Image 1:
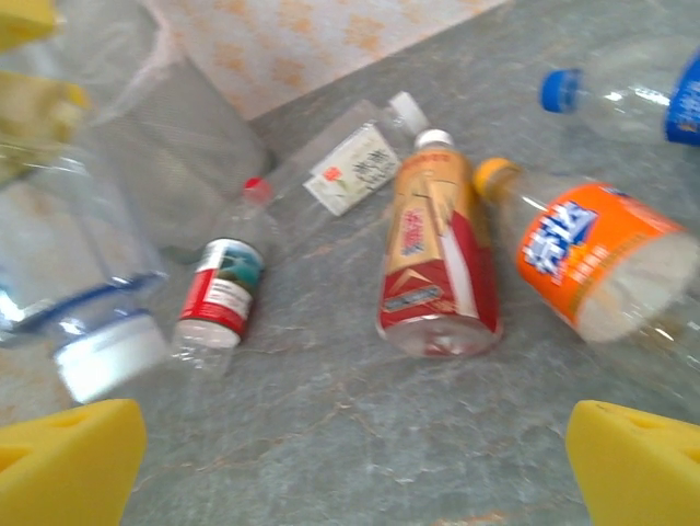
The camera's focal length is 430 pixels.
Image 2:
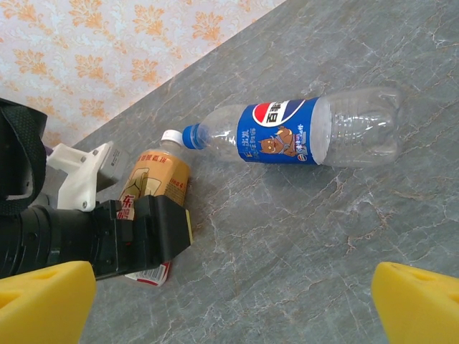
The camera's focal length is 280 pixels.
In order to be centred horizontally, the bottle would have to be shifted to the left.
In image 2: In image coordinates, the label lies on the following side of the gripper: right.
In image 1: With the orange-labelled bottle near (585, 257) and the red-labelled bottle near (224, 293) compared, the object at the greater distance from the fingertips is the red-labelled bottle.
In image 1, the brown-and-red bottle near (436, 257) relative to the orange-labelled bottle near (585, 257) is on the left.
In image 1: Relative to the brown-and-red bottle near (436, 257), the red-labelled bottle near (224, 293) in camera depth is farther.
